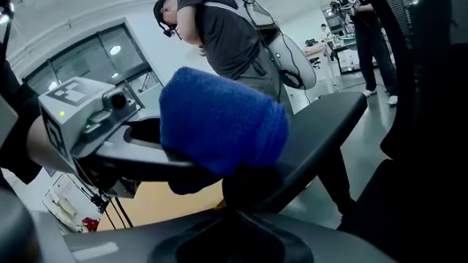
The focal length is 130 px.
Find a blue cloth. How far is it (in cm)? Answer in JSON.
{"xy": [215, 120], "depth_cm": 7.2}
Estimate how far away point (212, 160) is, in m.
0.082
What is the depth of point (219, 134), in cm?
7.4
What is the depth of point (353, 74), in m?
2.006
